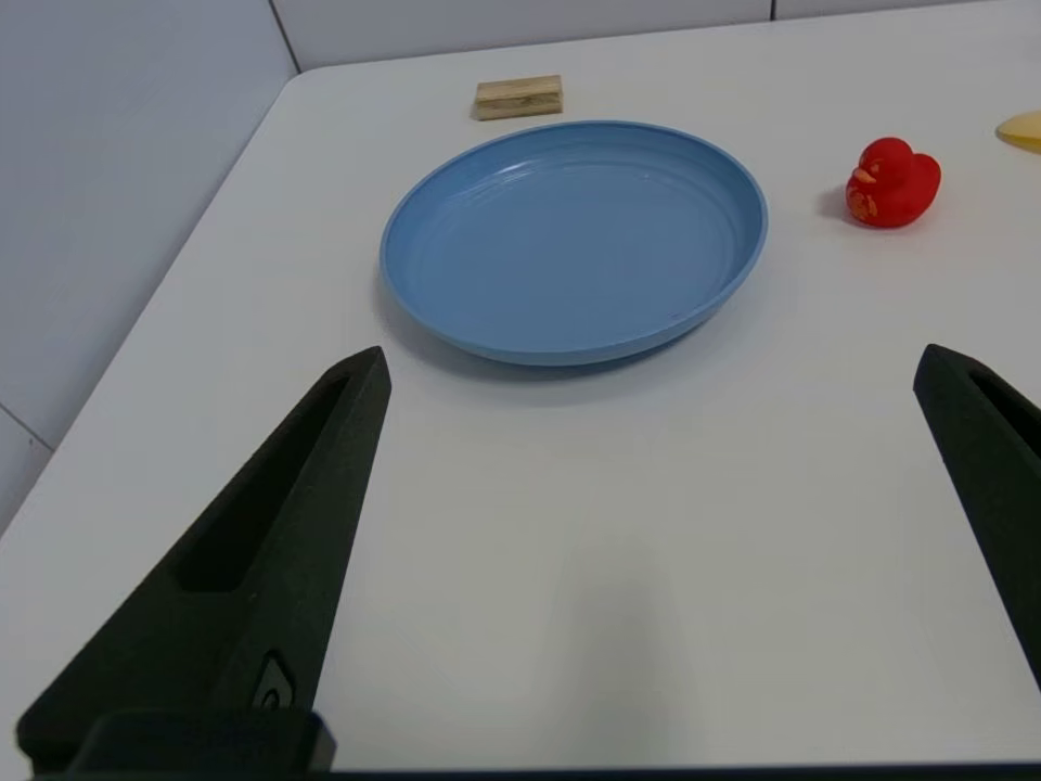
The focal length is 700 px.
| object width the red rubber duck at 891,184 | 4.3 cm |
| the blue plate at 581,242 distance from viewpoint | 38.4 cm |
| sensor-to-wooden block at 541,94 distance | 49.2 cm |
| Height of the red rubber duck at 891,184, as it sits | 4.0 cm |
